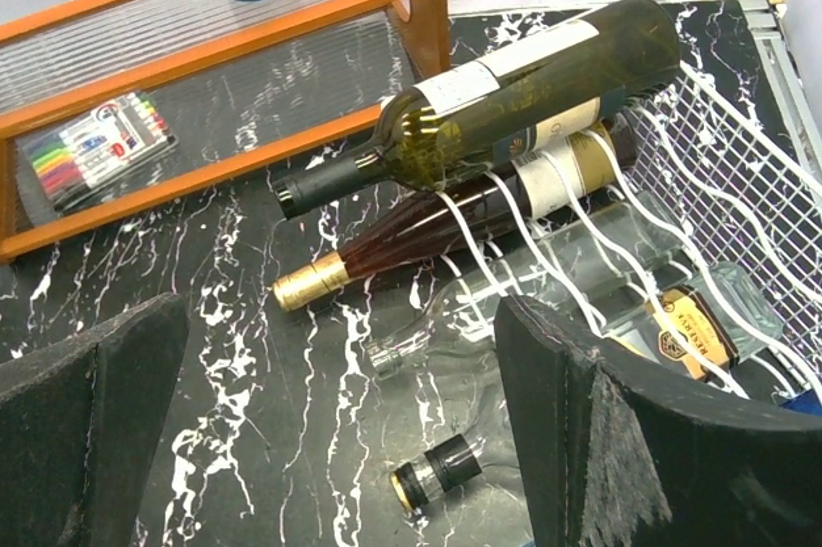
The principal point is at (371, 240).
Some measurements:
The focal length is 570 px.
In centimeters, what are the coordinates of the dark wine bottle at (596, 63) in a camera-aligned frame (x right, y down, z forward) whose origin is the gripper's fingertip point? [15.6, -13.4, 22.3]
